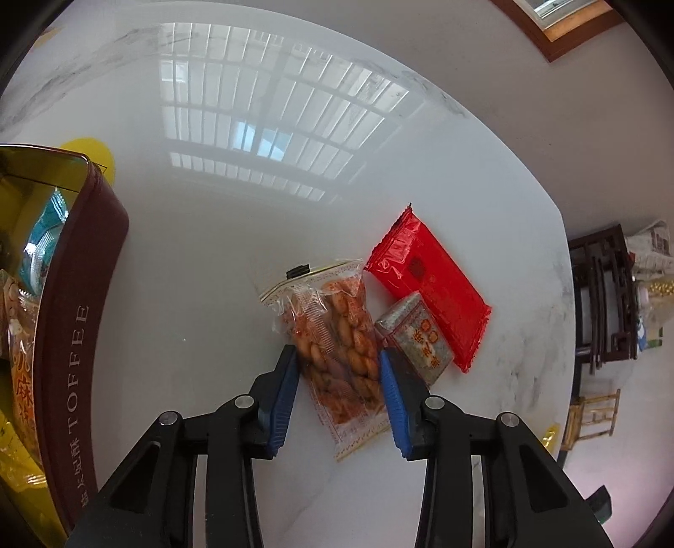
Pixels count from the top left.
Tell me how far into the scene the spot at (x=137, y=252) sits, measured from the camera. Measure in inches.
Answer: About 4.0 inches
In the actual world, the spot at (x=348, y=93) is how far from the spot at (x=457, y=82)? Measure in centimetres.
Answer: About 83.4 centimetres
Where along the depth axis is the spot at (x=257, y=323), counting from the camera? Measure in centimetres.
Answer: About 12.3 centimetres
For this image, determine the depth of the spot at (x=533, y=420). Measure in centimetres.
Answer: About 22.1 centimetres
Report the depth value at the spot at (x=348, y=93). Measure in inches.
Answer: About 7.3 inches
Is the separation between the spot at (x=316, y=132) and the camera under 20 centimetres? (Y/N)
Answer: Y
